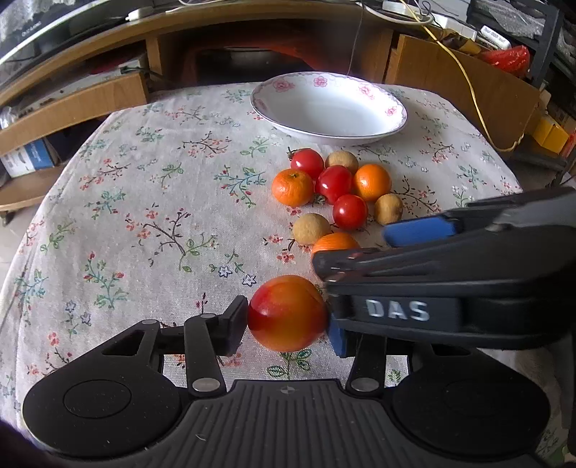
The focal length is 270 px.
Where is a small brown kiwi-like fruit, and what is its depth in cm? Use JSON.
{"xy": [310, 226], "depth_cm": 18.6}
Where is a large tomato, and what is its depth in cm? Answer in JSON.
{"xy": [287, 309], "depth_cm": 12.4}
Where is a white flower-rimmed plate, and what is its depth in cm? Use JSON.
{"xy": [334, 109], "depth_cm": 31.4}
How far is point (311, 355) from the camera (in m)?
0.15
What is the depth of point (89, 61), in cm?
33.5
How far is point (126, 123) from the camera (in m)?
0.30
